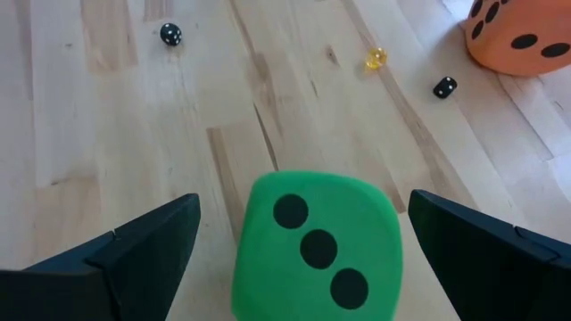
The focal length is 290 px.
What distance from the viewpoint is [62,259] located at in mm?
61

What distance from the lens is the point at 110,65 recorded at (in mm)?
257

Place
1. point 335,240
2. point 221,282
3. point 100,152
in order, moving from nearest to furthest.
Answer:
1. point 335,240
2. point 221,282
3. point 100,152

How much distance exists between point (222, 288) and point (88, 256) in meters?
0.152

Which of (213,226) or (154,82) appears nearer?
(213,226)

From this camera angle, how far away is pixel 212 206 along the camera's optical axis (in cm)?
21.8

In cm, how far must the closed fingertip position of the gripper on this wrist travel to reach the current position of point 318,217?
3.2

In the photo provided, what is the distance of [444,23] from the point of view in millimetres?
296

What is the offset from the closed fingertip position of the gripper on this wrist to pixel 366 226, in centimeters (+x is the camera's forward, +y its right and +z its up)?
(3.0, 2.9, -1.4)

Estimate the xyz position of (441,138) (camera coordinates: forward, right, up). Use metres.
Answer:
(0.248, 0.135, 0.017)

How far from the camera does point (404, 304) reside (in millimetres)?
200

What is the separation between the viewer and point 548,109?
0.264m

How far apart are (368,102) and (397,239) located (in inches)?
5.86

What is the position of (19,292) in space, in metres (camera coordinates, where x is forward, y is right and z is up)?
(0.042, -0.038, -0.019)

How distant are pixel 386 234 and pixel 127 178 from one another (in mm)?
189

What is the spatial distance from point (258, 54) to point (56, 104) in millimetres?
176

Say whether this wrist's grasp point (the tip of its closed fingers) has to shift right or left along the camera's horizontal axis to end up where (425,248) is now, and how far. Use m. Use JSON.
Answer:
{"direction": "right", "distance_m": 0.038}

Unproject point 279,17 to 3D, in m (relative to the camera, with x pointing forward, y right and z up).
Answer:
(0.287, -0.004, 0.140)

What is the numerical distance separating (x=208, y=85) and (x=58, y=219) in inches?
6.02

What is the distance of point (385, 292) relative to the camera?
0.426ft

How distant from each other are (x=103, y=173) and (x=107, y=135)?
3.2 cm

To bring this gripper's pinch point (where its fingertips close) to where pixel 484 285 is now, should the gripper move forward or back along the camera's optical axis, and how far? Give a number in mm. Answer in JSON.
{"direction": "back", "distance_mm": 35}

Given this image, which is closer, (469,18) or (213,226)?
(213,226)

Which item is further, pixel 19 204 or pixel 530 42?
pixel 530 42

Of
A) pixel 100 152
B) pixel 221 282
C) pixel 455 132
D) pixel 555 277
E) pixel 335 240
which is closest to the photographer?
pixel 555 277

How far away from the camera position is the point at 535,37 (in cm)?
23.4

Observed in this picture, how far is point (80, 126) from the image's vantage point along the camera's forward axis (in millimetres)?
235
